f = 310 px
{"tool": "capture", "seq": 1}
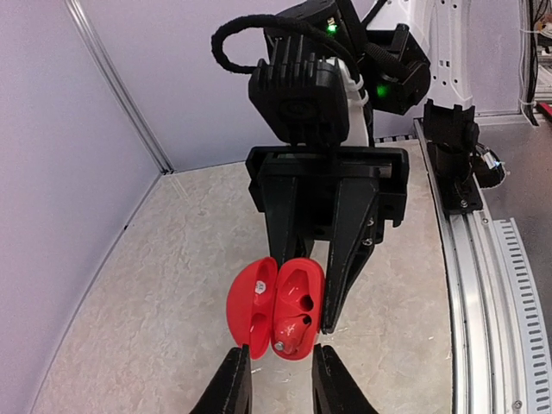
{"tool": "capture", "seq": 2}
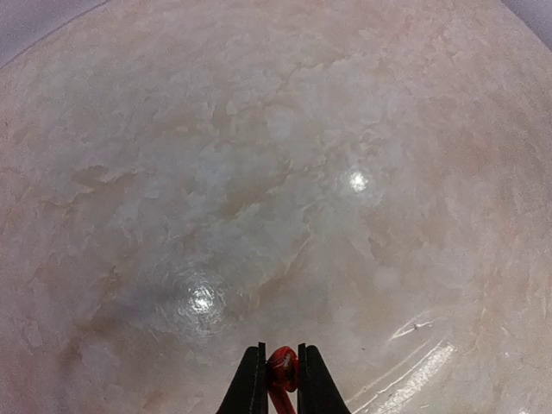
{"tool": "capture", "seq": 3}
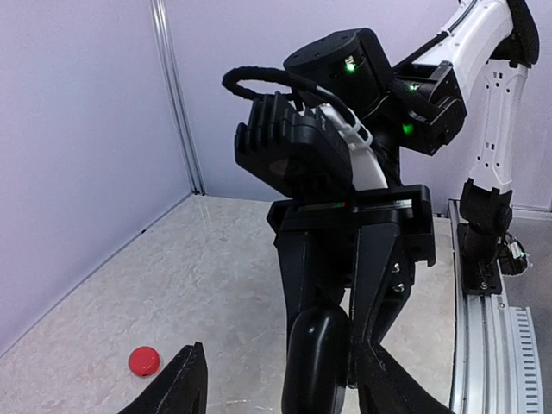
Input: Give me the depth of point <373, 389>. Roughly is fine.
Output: 3 inches
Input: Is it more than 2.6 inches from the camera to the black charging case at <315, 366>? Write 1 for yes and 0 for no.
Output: 1
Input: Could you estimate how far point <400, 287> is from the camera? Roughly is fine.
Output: 6 inches
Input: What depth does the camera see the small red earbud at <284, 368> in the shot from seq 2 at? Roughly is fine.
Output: 3 inches
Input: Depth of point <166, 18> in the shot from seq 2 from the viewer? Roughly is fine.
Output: 9 inches
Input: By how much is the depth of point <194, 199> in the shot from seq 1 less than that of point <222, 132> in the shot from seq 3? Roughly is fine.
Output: 5 inches
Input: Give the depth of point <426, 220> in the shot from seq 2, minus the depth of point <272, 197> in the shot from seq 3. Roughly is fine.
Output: -27 inches
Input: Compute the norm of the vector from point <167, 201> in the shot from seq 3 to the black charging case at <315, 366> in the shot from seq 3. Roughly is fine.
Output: 32 inches
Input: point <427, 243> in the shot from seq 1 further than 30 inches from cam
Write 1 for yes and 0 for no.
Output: 0
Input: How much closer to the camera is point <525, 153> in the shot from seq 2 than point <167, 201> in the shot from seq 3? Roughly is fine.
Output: 25 inches
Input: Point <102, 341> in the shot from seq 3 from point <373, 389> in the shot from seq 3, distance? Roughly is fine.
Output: 20 inches
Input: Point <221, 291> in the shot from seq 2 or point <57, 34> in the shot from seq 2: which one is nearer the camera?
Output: point <221, 291> in the shot from seq 2
